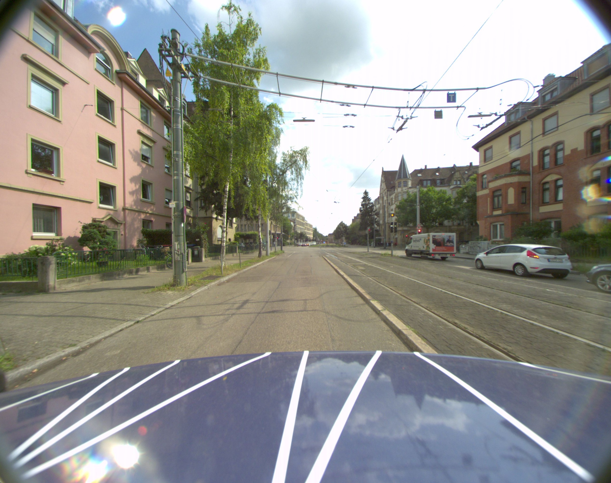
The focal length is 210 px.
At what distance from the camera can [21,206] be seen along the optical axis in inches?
401

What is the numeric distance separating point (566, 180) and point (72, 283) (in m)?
34.2

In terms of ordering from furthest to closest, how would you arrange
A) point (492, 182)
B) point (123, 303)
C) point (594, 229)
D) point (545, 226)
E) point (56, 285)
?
point (492, 182) > point (545, 226) > point (594, 229) > point (56, 285) > point (123, 303)

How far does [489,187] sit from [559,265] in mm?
24548

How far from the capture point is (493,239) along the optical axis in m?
25.1

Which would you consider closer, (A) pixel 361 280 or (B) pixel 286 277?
(A) pixel 361 280

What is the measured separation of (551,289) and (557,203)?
21342 millimetres

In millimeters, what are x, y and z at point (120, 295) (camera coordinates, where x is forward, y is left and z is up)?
(6598, 5741, -1593)

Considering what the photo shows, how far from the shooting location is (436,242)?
17369mm

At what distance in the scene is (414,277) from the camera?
30.0 feet

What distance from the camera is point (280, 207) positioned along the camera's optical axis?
2757 cm

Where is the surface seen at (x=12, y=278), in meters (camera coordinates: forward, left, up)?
(7.84, 10.74, -1.28)

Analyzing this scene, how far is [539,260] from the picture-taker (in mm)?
8861

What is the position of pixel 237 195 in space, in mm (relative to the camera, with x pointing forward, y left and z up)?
(21054, 6805, 4739)

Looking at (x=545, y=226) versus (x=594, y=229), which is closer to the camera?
(x=594, y=229)

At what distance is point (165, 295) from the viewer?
6.80m

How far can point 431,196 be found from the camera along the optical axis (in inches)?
1595

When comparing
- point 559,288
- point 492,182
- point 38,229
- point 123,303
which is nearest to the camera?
point 123,303

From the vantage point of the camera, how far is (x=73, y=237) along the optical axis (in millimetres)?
12366

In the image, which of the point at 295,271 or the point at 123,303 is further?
the point at 295,271

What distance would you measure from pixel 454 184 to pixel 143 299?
6662 centimetres

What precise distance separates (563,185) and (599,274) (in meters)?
20.6

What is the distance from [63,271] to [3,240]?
648 centimetres
